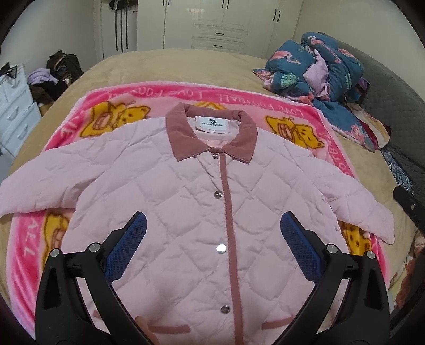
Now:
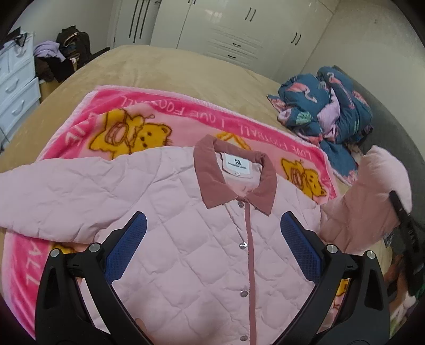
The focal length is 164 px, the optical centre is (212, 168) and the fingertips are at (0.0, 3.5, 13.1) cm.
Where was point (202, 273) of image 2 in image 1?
[170, 223]
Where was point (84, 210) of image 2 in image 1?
[70, 177]
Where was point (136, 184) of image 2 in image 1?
[114, 150]
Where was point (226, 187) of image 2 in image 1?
[197, 141]
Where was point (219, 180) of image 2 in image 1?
[190, 135]
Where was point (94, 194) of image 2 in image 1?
[80, 164]
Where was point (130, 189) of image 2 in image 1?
[108, 155]
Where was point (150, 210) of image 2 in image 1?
[124, 168]
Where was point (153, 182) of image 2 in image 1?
[128, 146]
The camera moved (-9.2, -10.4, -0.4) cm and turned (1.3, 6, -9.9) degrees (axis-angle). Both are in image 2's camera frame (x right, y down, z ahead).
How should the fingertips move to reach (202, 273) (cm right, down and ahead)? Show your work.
Same point in image 1: (170, 223)
Lens distortion: significant, but it mostly cancels in the depth
Without the rotation = (170, 223) rotated by (-1.3, -6, 9.9) degrees = (141, 219)
Shift in x = 141 − 202 = -61 px
Pixels from centre = 141 − 212 = -71 px
Depth = (focal length × move right − pixels from centre × move ahead) ÷ shift = (164 × (-9.2) − (-71) × (-0.4)) ÷ (-61) = (-1508.8 − 28.4) ÷ (-61) = -1537.2 ÷ (-61) = 25.2 cm
Right of the camera ≈ -1.8 cm
Down from the camera ≈ 18.8 cm
From the fingertips = (right, down, depth) − fingertips = (-1.8, 18.8, 25.2) − (0.0, 3.5, 13.1) = (-1.8, 15.3, 12.1) cm
Between the fingers? no
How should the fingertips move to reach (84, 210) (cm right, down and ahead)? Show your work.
Same point in image 1: (70, 177)
Lens distortion: too large to triangulate
Estimated depth ≈ 21.7 cm
Right of the camera ≈ -22.6 cm
Down from the camera ≈ 7.4 cm
From the fingertips = (right, down, depth) − fingertips = (-22.6, 7.4, 21.7) − (0.0, 3.5, 13.1) = (-22.6, 3.9, 8.6) cm
Between the fingers? no
